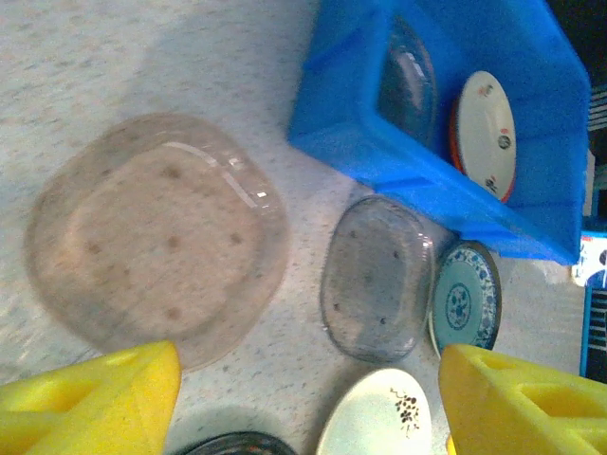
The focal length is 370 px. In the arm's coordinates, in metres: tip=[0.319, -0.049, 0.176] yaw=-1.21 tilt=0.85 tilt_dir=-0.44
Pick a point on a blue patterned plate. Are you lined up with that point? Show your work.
Blue patterned plate: pixel (467, 300)
Going straight down, the gripper lands at: (137, 299)
Gap right in the image ≈ 0.370 m
Gap up in the image ≈ -0.026 m
Image right, in the arm's axes = (cos(yaw), sin(yaw)) = (cos(-1.21), sin(-1.21)) = (0.353, -0.936)
Image up, in the arm's axes = (-sin(yaw), cos(yaw)) = (0.936, 0.353)
Move = gap right × image right + gap up × image up = 0.370 × (0.353, -0.936) + (-0.026) × (0.936, 0.353) = (0.106, -0.355) m
Target = tip + move = (0.319, -0.049) + (0.106, -0.355) = (0.425, -0.404) m
Length of the move = √(0.106² + (-0.355)²) = 0.370 m
Lined up (within 0.02 m)? 0.370 ≥ 0.02, so no
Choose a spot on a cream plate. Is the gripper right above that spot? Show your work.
Cream plate: pixel (382, 417)
Going straight down, the gripper lands at: (137, 299)
Gap right in the image ≈ 0.223 m
Gap up in the image ≈ -0.126 m
Image right, in the arm's axes = (cos(yaw), sin(yaw)) = (cos(-1.21), sin(-1.21)) = (0.353, -0.936)
Image up, in the arm's axes = (-sin(yaw), cos(yaw)) = (0.936, 0.353)
Move = gap right × image right + gap up × image up = 0.223 × (0.353, -0.936) + (-0.126) × (0.936, 0.353) = (-0.039, -0.253) m
Target = tip + move = (0.319, -0.049) + (-0.039, -0.253) = (0.280, -0.302) m
Length of the move = √((-0.039)² + (-0.253)²) = 0.256 m
Lined up (within 0.02 m)? 0.256 ≥ 0.02, so no
